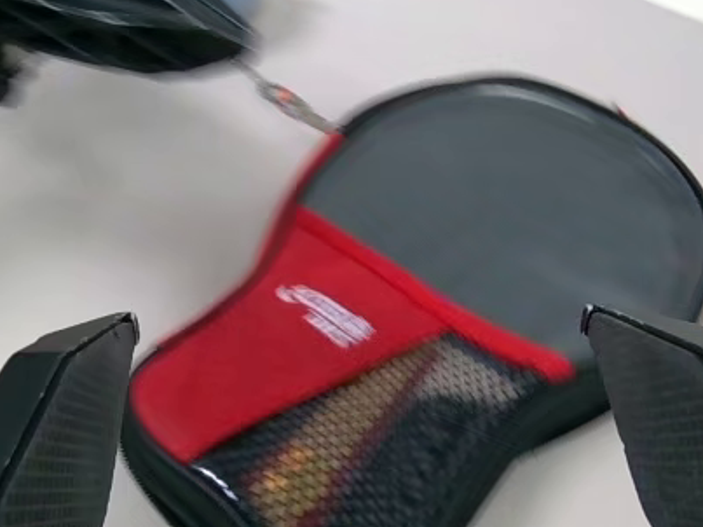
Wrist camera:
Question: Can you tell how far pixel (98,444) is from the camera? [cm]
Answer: 8.3 centimetres

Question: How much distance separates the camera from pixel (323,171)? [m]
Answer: 0.314 metres

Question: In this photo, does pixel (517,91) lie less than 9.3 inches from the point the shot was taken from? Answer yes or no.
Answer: No

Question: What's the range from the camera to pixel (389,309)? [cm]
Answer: 26.9 centimetres

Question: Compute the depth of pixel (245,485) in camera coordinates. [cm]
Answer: 22.5 centimetres

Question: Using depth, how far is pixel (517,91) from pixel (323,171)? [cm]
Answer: 11.2 centimetres

